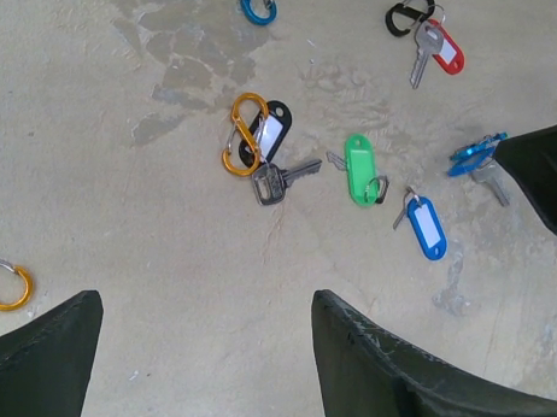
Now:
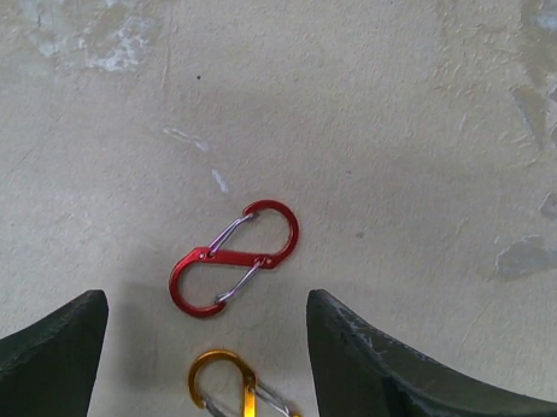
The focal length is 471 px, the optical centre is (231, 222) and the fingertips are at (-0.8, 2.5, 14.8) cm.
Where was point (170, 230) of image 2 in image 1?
out of view
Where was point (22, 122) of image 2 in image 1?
out of view
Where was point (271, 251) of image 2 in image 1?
out of view
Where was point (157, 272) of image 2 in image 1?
out of view
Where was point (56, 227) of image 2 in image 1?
out of view
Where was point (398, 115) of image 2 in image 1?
[36, 48]
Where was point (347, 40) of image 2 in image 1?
out of view
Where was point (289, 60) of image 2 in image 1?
out of view
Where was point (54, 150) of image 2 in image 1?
out of view
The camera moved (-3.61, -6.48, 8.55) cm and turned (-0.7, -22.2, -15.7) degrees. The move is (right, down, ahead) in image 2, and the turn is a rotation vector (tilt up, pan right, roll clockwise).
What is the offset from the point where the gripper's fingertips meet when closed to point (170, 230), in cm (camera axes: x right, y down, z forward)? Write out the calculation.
Same point in image 1: out of view, so can't triangulate
Depth by eye ≈ 16.6 cm
Right of the camera = (x - centre x) × depth / focal length = (170 - 231) × 16.6 / 471 = -2.1 cm
Down from the camera = (y - centre y) × depth / focal length = (230 - 222) × 16.6 / 471 = 0.3 cm
From the fingertips = (right, down, depth) - fingertips = (-2.1, 0.3, 16.6) - (-0.8, 2.5, 14.8) = (-1.3, -2.2, 1.8) cm
If I closed now, would that point be between the fingertips? no
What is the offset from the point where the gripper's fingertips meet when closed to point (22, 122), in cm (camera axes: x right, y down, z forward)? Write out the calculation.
Same point in image 1: out of view, so can't triangulate
Depth by eye ≈ 16.5 cm
Right of the camera = (x - centre x) × depth / focal length = (22 - 231) × 16.5 / 471 = -7.3 cm
Down from the camera = (y - centre y) × depth / focal length = (122 - 222) × 16.5 / 471 = -3.5 cm
From the fingertips = (right, down, depth) - fingertips = (-7.3, -3.5, 16.5) - (-0.8, 2.5, 14.8) = (-6.5, -6.0, 1.7) cm
If I closed now, would that point be between the fingertips? no
